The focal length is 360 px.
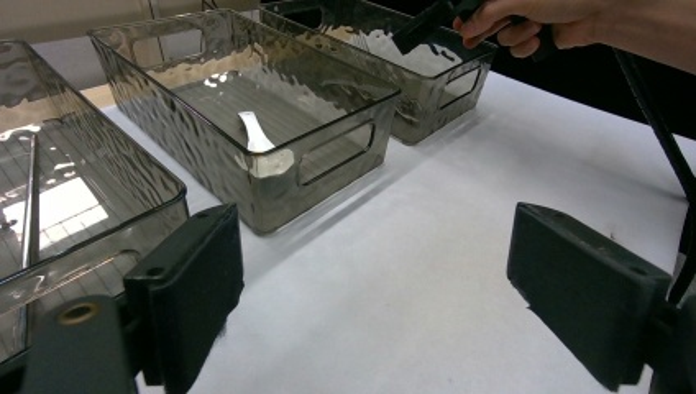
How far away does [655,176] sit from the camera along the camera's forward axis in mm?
379

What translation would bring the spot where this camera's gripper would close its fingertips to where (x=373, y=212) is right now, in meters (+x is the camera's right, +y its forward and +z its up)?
(0.012, 0.182, -0.007)

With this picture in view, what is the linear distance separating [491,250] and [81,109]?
325mm

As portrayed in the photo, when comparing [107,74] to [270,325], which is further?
[107,74]

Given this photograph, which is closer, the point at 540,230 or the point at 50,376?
the point at 50,376

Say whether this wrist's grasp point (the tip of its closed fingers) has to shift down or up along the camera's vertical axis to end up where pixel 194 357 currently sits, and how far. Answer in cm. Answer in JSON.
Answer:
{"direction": "down", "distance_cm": 2.5}

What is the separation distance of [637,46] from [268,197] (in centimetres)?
30.9

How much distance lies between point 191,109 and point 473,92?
320mm

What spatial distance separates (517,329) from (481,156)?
0.642 ft

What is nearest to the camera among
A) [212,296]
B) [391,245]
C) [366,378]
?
[212,296]

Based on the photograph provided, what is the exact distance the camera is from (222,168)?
0.249 meters

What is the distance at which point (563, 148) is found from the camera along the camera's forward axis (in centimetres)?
40.3

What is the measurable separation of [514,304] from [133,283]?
0.795 ft

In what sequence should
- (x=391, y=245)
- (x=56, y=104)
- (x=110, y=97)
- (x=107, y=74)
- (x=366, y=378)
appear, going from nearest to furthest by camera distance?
(x=366, y=378) < (x=391, y=245) < (x=56, y=104) < (x=107, y=74) < (x=110, y=97)

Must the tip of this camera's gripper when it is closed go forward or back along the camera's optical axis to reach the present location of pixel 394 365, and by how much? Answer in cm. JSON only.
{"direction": "forward", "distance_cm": 9.0}

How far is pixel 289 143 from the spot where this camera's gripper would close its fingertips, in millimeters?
127

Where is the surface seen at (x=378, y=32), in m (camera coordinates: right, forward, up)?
(0.046, 0.509, 0.236)

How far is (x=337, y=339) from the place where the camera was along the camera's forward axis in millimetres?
210

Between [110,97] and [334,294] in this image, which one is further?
[110,97]

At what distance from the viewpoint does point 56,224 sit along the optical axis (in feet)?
0.822

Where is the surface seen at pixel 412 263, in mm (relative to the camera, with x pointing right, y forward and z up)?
(48, 259, -49)

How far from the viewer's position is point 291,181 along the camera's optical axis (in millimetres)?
248

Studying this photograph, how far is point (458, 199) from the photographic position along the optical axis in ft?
1.043

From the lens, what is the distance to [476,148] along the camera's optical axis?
385 millimetres

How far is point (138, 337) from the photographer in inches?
2.46

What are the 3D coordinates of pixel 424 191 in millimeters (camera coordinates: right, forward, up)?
(71, 322, 5)

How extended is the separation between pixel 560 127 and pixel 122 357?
50.4cm
